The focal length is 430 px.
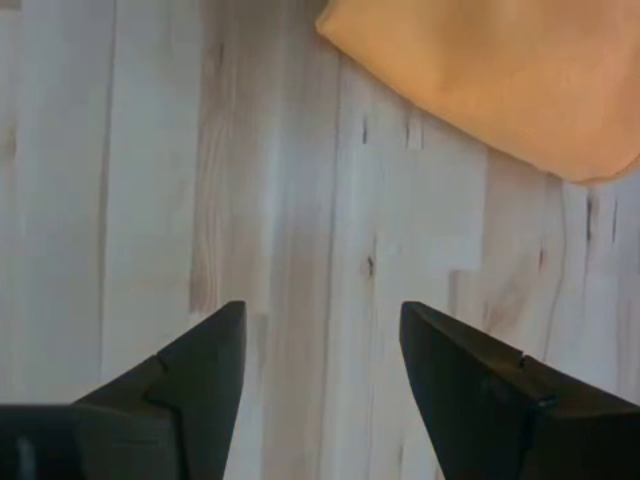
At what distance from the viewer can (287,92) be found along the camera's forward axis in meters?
0.24

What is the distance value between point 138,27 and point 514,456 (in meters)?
0.24

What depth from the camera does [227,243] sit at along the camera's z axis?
23.1 centimetres

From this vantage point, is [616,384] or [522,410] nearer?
[522,410]

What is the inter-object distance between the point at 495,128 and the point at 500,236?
2.69 inches

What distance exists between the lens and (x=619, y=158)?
250 mm

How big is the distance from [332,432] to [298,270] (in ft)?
0.32

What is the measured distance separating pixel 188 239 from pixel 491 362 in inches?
7.12

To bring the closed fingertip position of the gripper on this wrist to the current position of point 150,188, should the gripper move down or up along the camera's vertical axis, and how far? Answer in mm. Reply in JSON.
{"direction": "up", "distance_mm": 46}

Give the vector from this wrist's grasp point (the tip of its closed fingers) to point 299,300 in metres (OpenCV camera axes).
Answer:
(-0.013, 0.015, 0.134)

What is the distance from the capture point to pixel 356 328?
0.25 metres

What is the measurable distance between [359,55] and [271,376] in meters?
0.18

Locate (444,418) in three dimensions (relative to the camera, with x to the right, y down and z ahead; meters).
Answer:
(0.025, 0.037, 0.091)

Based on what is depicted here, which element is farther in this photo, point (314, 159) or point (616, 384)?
point (616, 384)

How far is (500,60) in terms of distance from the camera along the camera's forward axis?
0.24 metres

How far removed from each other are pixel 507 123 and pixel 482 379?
0.686 feet

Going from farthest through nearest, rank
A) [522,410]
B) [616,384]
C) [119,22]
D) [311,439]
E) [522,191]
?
[616,384] > [522,191] > [311,439] > [119,22] > [522,410]

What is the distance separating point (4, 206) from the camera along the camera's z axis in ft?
0.65

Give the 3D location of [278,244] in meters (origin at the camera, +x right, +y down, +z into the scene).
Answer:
(-0.024, 0.003, 0.239)

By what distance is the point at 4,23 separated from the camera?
0.20m

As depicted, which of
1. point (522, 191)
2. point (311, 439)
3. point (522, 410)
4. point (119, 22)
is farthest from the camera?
point (522, 191)

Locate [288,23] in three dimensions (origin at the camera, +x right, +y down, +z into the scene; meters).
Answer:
(-0.018, -0.119, 0.236)

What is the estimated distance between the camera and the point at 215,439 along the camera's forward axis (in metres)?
0.08

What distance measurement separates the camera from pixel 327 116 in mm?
244

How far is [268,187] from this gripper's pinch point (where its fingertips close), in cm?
13.9

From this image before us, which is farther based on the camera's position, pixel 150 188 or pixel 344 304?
pixel 344 304

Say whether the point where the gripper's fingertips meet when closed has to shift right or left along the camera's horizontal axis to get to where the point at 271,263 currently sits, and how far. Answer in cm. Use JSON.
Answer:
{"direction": "left", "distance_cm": 2.9}
